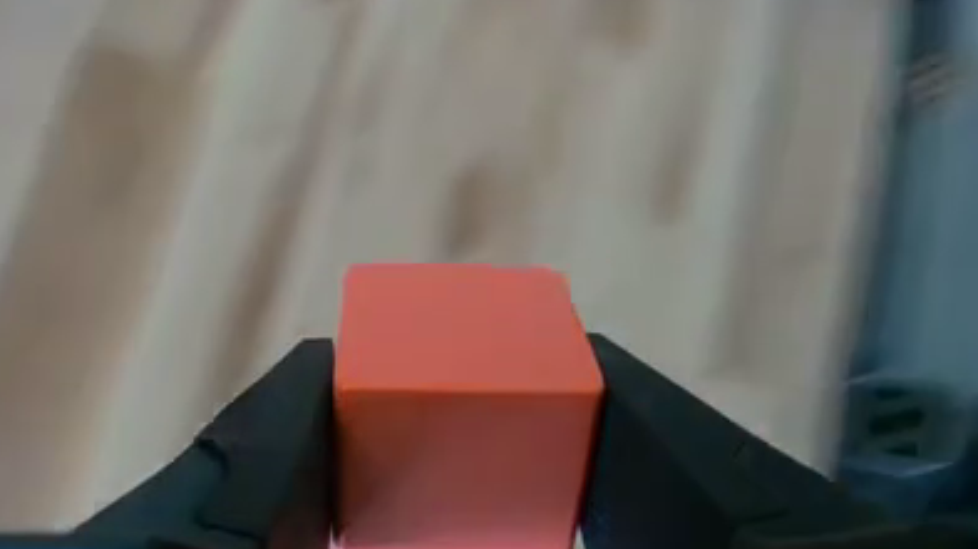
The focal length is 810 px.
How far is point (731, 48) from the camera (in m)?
0.390
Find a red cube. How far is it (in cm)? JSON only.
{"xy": [465, 423], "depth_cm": 8.7}
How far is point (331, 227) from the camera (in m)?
0.287
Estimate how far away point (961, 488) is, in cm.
42.6
